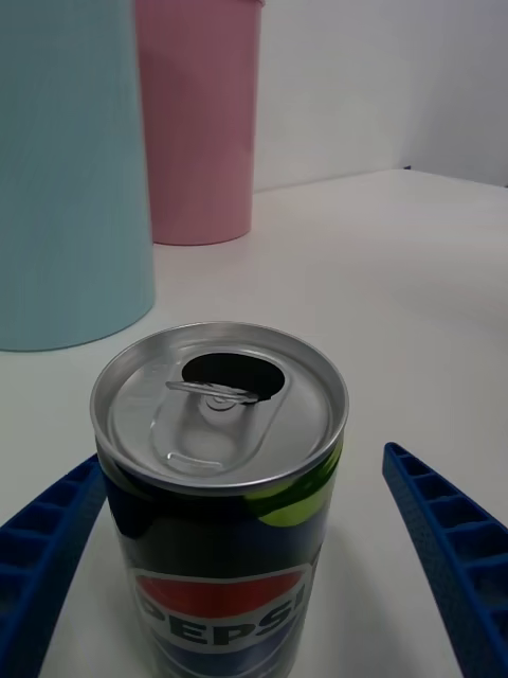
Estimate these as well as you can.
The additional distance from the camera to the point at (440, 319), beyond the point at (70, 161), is 10 cm.
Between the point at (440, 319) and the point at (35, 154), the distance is 30 cm.
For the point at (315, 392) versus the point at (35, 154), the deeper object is the point at (35, 154).
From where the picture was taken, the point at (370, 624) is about 14 cm away.
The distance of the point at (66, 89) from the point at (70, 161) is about 3 cm.
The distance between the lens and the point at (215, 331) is 11 cm.
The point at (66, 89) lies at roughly 21 cm from the camera.
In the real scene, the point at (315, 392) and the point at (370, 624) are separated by 10 cm, point to point.
